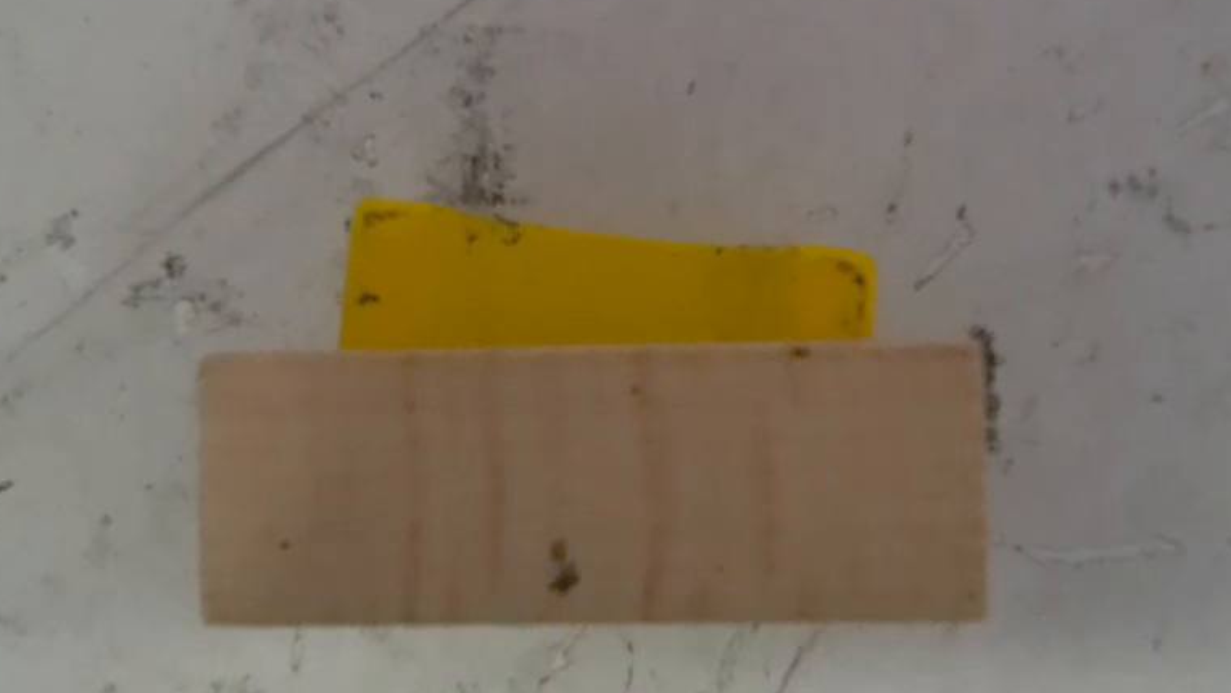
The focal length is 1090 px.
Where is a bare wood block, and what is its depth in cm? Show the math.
Position in the image: (672, 481)
Edges: (200, 486), (984, 482)
Apparent span = √((984 − 200)² + (486 − 482)²) = 784 px
Actual span ≈ 7.5 cm
Depth = focal length × actual span ÷ apparent span = 1090 × 7.5 ÷ 784 = 10.4 cm
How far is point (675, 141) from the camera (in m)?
0.15
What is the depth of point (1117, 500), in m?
0.14
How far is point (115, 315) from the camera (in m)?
0.15
